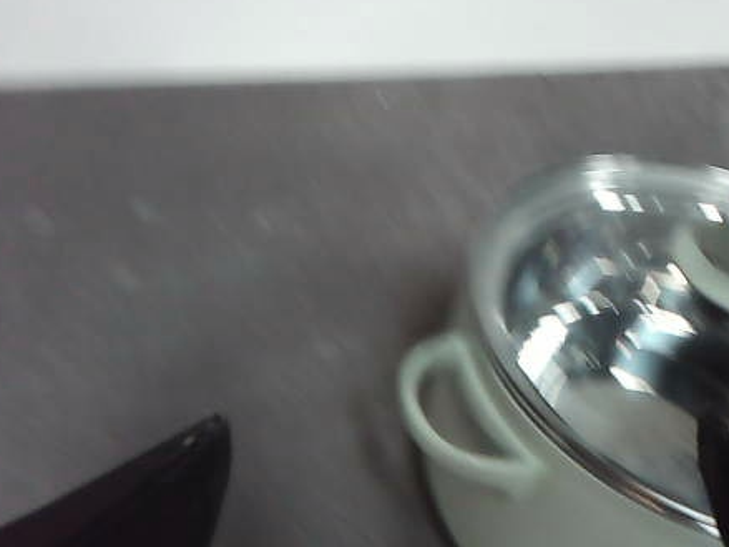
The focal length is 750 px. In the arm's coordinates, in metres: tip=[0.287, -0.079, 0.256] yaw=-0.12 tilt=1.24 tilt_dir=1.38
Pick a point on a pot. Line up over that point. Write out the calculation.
Pot: pixel (643, 300)
Spot straight below the gripper: below the picture
Error right in the picture ≈ 0.136 m
Error up in the picture ≈ 0.247 m
Picture right, in the arm's axes = (cos(yaw), sin(yaw)) = (cos(-0.12), sin(-0.12)) = (0.993, -0.120)
Picture up, in the arm's axes = (-sin(yaw), cos(yaw)) = (0.120, 0.993)
Move = error right × picture right + error up × picture up = 0.136 × (0.993, -0.120) + 0.247 × (0.120, 0.993) = (0.165, 0.229) m
Goal = tip + move = (0.287, -0.079) + (0.165, 0.229) = (0.452, 0.150) m
Length of the move = √(0.165² + 0.229²) = 0.282 m
Lined up before the move (within 0.02 m)? 0.282 ≥ 0.02, so no
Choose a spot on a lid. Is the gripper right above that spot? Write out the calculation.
Lid: pixel (610, 283)
Spot straight below the gripper: below the picture
Error right in the picture ≈ 0.113 m
Error up in the picture ≈ 0.247 m
Picture right, in the arm's axes = (cos(yaw), sin(yaw)) = (cos(-0.12), sin(-0.12)) = (0.993, -0.120)
Picture up, in the arm's axes = (-sin(yaw), cos(yaw)) = (0.120, 0.993)
Move = error right × picture right + error up × picture up = 0.113 × (0.993, -0.120) + 0.247 × (0.120, 0.993) = (0.142, 0.232) m
Goal = tip + move = (0.287, -0.079) + (0.142, 0.232) = (0.429, 0.153) m
Length of the move = √(0.142² + 0.232²) = 0.272 m
Lined up (within 0.02 m)? 0.272 ≥ 0.02, so no
